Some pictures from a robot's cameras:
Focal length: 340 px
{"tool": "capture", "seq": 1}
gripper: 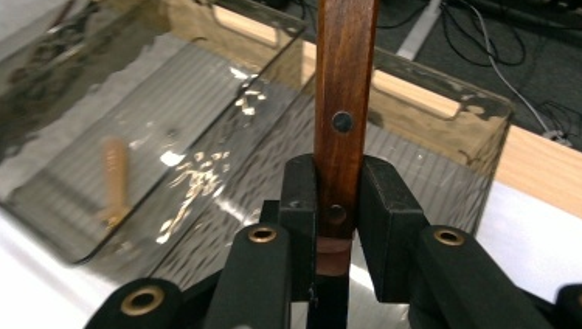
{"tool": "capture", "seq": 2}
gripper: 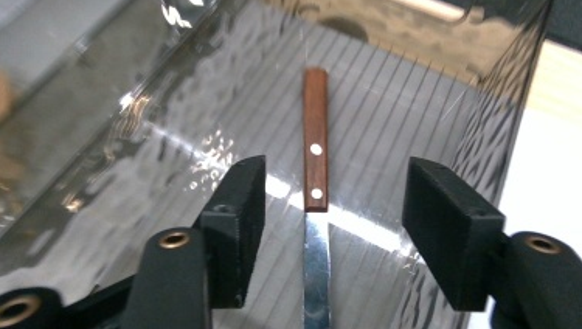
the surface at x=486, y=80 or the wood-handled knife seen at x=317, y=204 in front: the wood-handled knife seen at x=317, y=204
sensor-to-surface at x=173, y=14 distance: 7.7 in
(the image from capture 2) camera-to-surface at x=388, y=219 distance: 7.8 in
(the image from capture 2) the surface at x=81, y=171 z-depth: 7.4 in
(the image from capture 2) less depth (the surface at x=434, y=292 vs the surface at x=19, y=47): the surface at x=434, y=292
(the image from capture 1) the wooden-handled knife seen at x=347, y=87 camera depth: 3.2 in
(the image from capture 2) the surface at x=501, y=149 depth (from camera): 5.6 in
